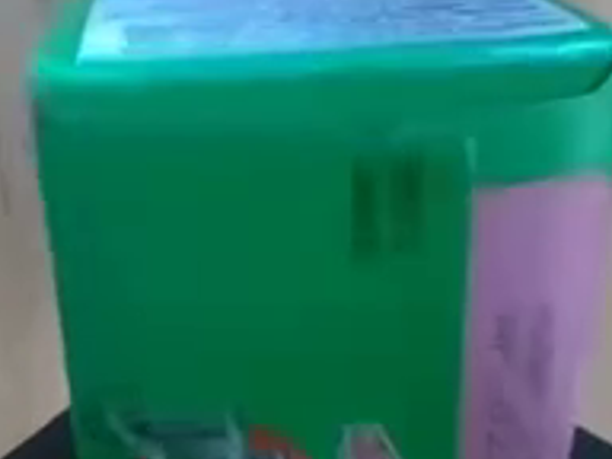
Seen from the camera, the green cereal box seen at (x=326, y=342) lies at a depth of 7.7 centimetres.
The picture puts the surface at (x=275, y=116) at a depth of 7.1 centimetres.
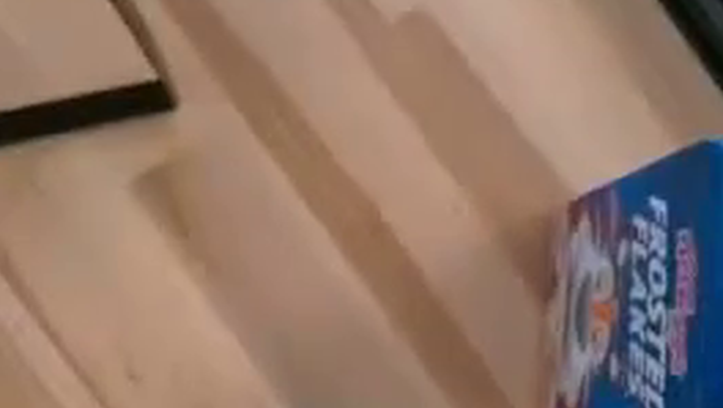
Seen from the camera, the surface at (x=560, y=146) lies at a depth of 30.0 centimetres.
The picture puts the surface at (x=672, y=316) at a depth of 18.8 centimetres.
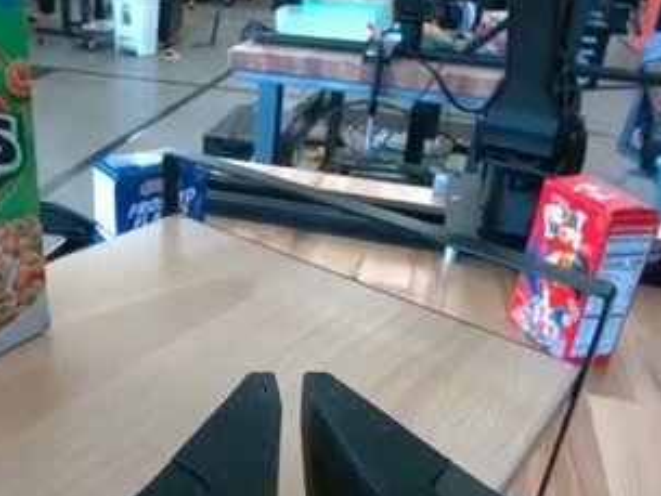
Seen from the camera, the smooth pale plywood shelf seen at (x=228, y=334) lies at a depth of 25.2 centimetres.
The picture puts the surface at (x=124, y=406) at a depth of 20.8 centimetres.
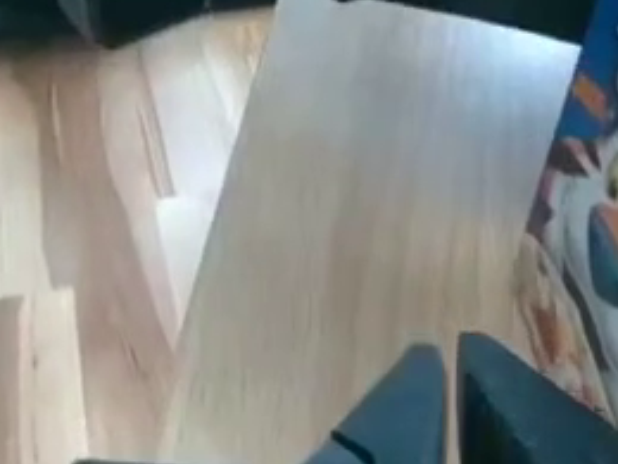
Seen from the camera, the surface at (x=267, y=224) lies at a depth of 20.6 centimetres.
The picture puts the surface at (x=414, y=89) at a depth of 24.8 centimetres.
